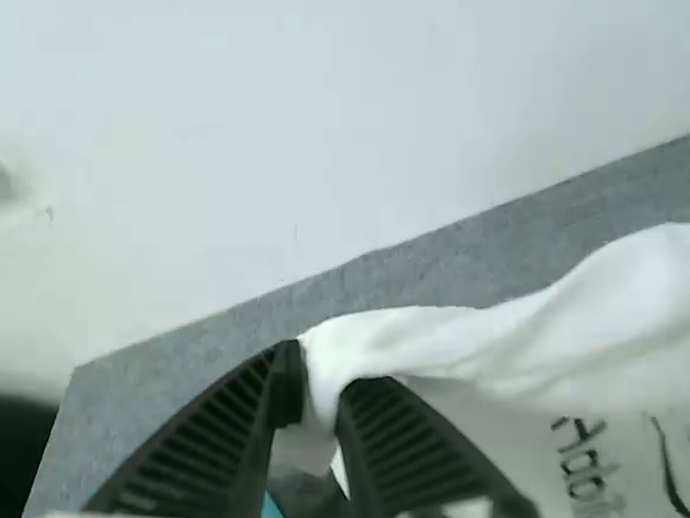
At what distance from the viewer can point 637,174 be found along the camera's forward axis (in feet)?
1.466

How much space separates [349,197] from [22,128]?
0.896ft

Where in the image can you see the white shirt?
[532, 335]

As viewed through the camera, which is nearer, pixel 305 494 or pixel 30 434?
pixel 305 494

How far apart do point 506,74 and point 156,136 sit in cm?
28.2

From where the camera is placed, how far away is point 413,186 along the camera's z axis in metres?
0.482

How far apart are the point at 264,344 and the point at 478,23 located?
33.6cm

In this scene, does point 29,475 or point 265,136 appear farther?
point 29,475

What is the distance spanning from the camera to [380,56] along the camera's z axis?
0.401 metres

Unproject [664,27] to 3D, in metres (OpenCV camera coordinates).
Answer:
(0.232, -0.168, 0.394)

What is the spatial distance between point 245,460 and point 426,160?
0.401 meters

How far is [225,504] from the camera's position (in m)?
0.082

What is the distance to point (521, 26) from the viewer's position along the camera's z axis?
1.280 feet

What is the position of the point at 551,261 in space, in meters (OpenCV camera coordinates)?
(0.165, 0.002, 0.433)

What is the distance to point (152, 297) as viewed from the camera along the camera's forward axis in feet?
1.879

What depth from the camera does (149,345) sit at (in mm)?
609

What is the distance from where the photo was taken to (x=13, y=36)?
37.7cm

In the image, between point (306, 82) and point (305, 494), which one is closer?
point (305, 494)
